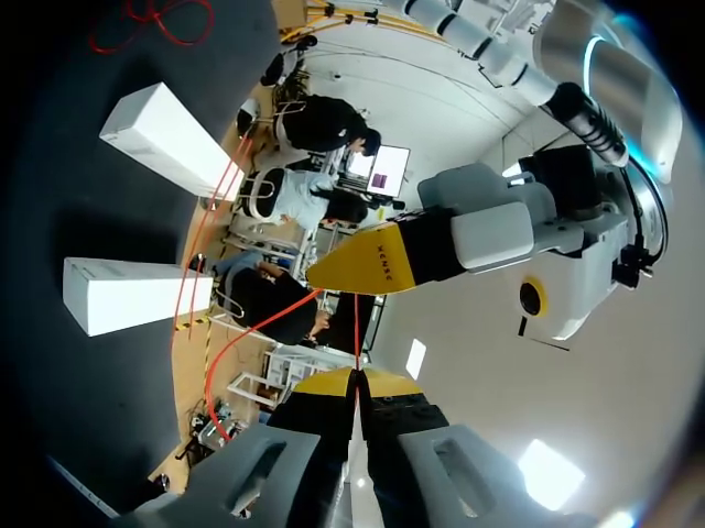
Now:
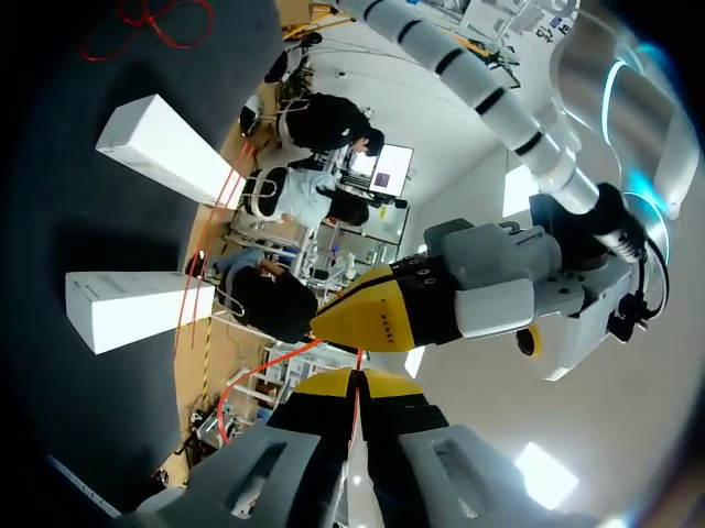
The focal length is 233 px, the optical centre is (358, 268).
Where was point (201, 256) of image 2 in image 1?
[199, 259]
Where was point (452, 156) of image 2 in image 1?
[448, 156]
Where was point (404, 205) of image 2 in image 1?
[402, 206]
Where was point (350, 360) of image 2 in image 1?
[351, 361]
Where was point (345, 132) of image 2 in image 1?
[342, 133]
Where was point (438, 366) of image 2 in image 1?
[440, 366]
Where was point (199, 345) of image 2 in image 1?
[199, 349]
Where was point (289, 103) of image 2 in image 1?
[285, 106]
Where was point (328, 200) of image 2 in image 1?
[326, 201]
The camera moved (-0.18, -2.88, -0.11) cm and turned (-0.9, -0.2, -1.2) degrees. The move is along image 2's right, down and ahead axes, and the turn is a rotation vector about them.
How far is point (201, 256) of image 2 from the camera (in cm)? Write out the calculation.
Match in image 1: (199, 259)
Lens distortion: too large to triangulate
Estimated depth ≈ 146.9 cm
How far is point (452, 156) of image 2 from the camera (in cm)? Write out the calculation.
Match in image 1: (448, 156)
Lens distortion: too large to triangulate
Estimated depth ≈ 323.1 cm
